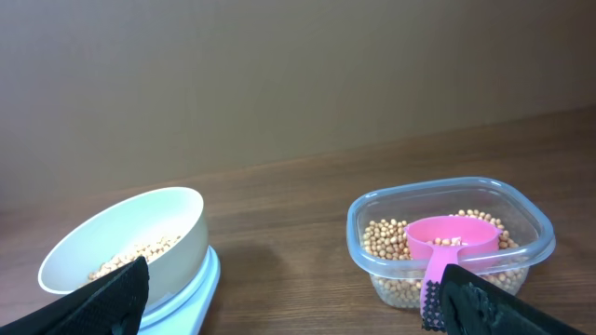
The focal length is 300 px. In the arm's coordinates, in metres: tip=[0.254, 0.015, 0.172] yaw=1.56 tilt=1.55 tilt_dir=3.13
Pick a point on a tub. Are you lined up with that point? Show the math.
Tub: at (372, 209)
Spot straight below the gripper: below the picture
Error right in the picture ≈ 0.056 m
Error up in the picture ≈ 0.205 m
Picture right, in the arm's axes = (cos(yaw), sin(yaw)) = (cos(1.56), sin(1.56)) = (0.011, 1.000)
Picture up, in the arm's axes = (-sin(yaw), cos(yaw)) = (-1.000, 0.011)
Move = error right * picture right + error up * picture up = 0.056 * (0.011, 1.000) + 0.205 * (-1.000, 0.011) = (-0.204, 0.058) m
New position = tip + move = (0.254, 0.015) + (-0.204, 0.058) = (0.050, 0.073) m
Length of the move = sqrt((-0.204)^2 + 0.058^2) = 0.212 m
Lined up (within 0.02 m)? 0.212 >= 0.02, so no
